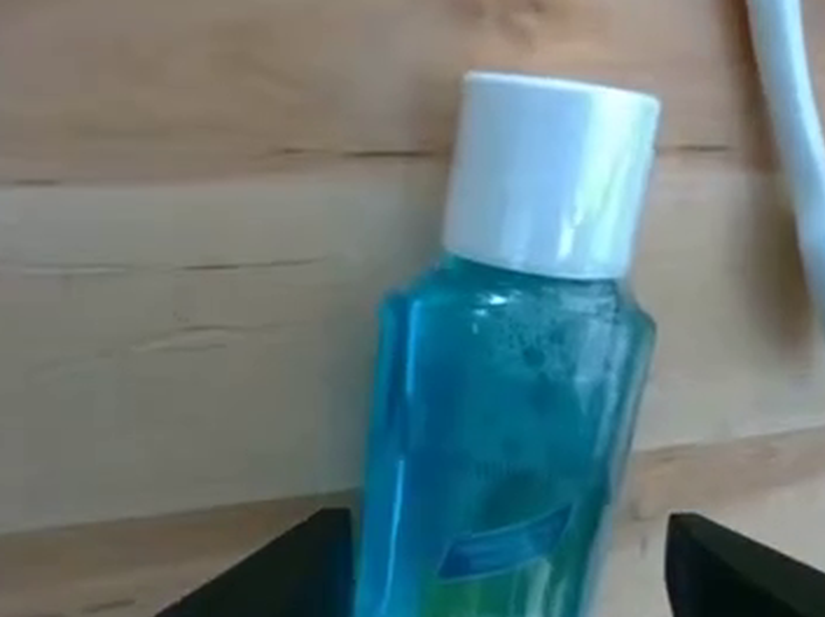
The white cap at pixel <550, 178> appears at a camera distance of 8 centimetres.
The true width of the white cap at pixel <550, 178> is 2 centimetres.
